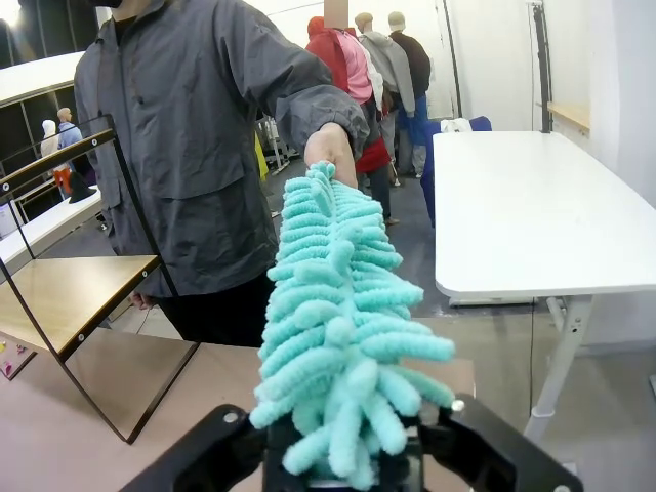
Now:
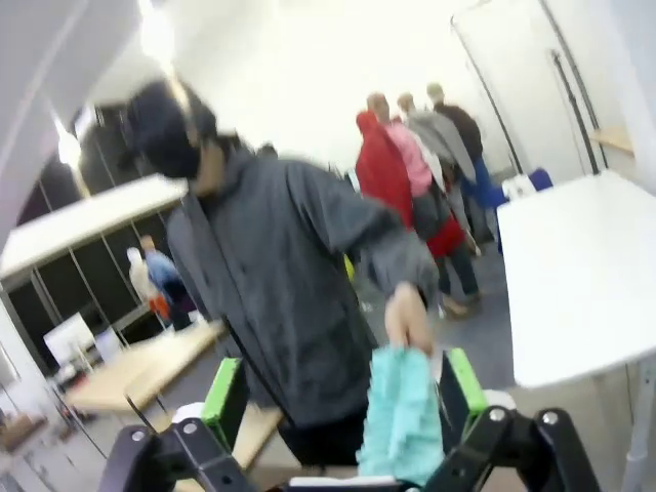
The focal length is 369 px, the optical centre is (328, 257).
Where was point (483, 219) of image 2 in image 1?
[410, 155]
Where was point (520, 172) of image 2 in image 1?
[461, 117]
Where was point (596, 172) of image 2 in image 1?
[544, 132]
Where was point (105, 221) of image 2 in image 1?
[27, 89]
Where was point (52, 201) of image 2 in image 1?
out of view
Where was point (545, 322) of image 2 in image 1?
[475, 237]
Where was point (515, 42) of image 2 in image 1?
out of view
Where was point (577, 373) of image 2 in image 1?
[511, 293]
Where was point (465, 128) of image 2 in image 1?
[417, 63]
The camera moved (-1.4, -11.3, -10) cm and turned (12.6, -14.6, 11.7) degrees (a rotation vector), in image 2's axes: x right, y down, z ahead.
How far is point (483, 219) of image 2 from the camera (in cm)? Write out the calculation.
Same point in image 1: (410, 155)
Lens distortion: too large to triangulate
Estimated depth ~ 330.3 cm
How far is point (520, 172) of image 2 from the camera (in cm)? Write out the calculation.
Same point in image 1: (461, 117)
Lens distortion: too large to triangulate
Estimated depth ~ 323.3 cm
